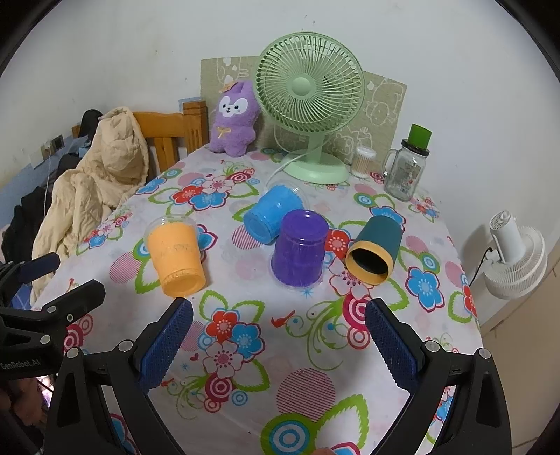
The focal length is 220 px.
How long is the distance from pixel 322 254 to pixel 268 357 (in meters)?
0.128

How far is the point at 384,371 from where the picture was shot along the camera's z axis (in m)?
0.187

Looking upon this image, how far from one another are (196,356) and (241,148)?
0.508 metres

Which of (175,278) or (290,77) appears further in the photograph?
(290,77)

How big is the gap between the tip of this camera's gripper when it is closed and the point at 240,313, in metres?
0.124

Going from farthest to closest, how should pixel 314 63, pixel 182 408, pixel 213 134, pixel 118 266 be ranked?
pixel 213 134, pixel 314 63, pixel 118 266, pixel 182 408

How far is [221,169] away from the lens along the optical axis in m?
0.487

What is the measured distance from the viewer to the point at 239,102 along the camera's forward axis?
0.479m

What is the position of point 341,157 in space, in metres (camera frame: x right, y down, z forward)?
(0.184, -0.239, 0.580)

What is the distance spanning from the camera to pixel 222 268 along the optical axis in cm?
28.0

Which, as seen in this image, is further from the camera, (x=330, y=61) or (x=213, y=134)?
(x=213, y=134)

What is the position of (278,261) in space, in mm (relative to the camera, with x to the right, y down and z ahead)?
(1, 26, 254)

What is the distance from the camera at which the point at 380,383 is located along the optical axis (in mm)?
176

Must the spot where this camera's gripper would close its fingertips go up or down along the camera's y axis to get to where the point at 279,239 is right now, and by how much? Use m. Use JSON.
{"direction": "up", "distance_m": 0.036}

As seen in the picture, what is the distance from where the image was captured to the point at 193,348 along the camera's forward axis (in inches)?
7.75

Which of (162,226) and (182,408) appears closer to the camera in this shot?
(182,408)

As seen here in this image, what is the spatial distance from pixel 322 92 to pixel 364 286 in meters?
0.325

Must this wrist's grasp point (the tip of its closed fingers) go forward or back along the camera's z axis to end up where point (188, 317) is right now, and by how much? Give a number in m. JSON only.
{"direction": "back", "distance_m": 0.025}

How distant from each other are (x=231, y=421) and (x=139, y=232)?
0.314 metres

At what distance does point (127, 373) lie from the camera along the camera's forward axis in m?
0.049

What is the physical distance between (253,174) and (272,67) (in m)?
0.246

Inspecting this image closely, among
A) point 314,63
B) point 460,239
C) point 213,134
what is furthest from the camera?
point 460,239

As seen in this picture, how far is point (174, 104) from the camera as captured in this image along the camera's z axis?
57.8 cm

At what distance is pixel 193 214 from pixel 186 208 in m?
0.027

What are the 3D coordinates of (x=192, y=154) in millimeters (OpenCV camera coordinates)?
(-248, -247, 556)

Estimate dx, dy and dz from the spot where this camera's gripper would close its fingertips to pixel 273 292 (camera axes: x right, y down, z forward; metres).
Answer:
(-0.007, 0.028, 0.131)

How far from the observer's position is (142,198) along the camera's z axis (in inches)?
15.18
